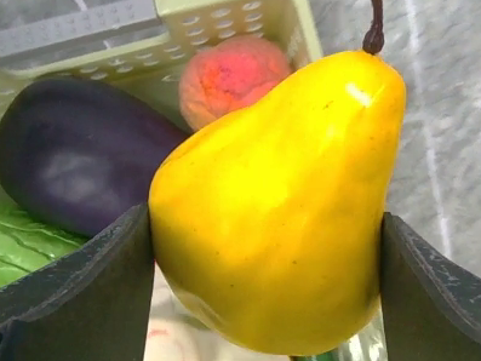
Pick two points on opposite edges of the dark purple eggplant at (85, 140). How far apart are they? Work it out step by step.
Physical size ~ 7.1 cm
Edge pixels: (37, 217), (118, 89)
Apparent size = sqrt((118 - 37)**2 + (217 - 89)**2) = 151 px
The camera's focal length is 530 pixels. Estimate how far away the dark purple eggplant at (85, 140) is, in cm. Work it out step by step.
Depth = focal length * physical size / apparent size = 530 * 7.1 / 151 = 24.9 cm
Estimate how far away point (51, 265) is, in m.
0.099
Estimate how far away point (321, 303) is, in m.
0.130
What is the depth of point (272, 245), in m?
0.122
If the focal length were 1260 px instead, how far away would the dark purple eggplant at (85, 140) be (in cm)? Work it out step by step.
Depth = focal length * physical size / apparent size = 1260 * 7.1 / 151 = 59.2 cm
